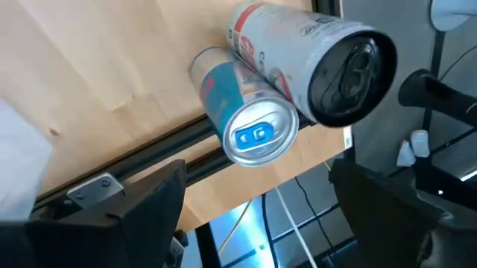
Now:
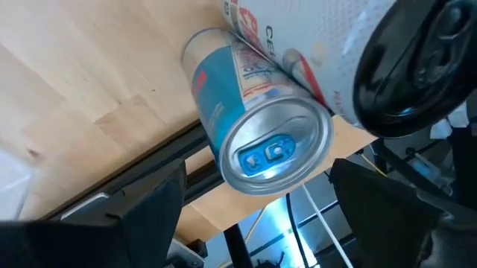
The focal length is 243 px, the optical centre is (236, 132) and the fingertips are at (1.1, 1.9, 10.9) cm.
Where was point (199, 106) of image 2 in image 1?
[205, 104]
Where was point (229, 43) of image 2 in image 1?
[230, 60]
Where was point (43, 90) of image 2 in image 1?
[74, 80]
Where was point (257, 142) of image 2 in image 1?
[248, 126]
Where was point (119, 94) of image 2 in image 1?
[135, 90]
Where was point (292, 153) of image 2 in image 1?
[271, 137]
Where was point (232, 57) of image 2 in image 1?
[234, 70]
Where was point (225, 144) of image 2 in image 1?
[227, 125]
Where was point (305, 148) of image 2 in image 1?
[280, 135]
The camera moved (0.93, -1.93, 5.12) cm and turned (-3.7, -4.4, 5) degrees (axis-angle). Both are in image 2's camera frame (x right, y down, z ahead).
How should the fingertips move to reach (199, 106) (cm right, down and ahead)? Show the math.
Match in image 1: (205, 104)
Lens distortion: small
Without the rotation = (205, 104) rotated by (3.7, 4.4, -5) degrees = (221, 90)
Parallax in x = 221 - 199 = 22 px
Pixels from centre = 221 - 236 = -15 px
Depth = (focal length * move right - pixels from centre * move ahead) / parallax = (243 * 0.93 - (-15) * 5.12) / 22 = (225.99 - (-76.8)) / 22 = 302.79 / 22 = 13.8 cm
Right of the camera = (x - centre x) * depth / focal length = (199 - 236) * 13.8 / 243 = -2.1 cm
Down from the camera = (y - centre y) * depth / focal length = (106 - 132) * 13.8 / 243 = -1.5 cm
Offset = (right, down, depth) - fingertips = (-2.1, -1.5, 13.8) - (1.1, 1.9, 10.9) = (-3.2, -3.4, 2.9) cm
Between the fingers? no
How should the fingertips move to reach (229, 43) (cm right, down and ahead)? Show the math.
Match in image 1: (230, 60)
Lens distortion: small
Without the rotation = (230, 60) rotated by (3.7, 4.4, -5) degrees = (242, 43)
Parallax in x = 242 - 229 = 13 px
Pixels from centre = 242 - 236 = 6 px
Depth = (focal length * move right - pixels from centre * move ahead) / parallax = (243 * 0.93 - 6 * 5.12) / 13 = (225.99 - 30.72) / 13 = 195.27 / 13 = 15.0 cm
Right of the camera = (x - centre x) * depth / focal length = (229 - 236) * 15.0 / 243 = -0.4 cm
Down from the camera = (y - centre y) * depth / focal length = (43 - 132) * 15.0 / 243 = -5.5 cm
Offset = (right, down, depth) - fingertips = (-0.4, -5.5, 15.0) - (1.1, 1.9, 10.9) = (-1.5, -7.4, 4.1) cm
Between the fingers? no
